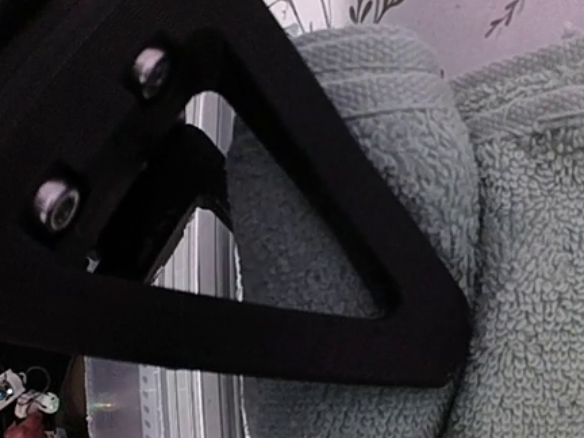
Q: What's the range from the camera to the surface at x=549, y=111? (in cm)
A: about 7.9 cm
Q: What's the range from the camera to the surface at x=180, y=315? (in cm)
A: about 5.6 cm
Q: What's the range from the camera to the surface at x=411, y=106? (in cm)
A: about 7.7 cm
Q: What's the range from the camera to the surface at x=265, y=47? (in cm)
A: about 6.4 cm
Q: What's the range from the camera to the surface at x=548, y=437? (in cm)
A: about 6.6 cm
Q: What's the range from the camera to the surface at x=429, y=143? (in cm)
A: about 7.5 cm
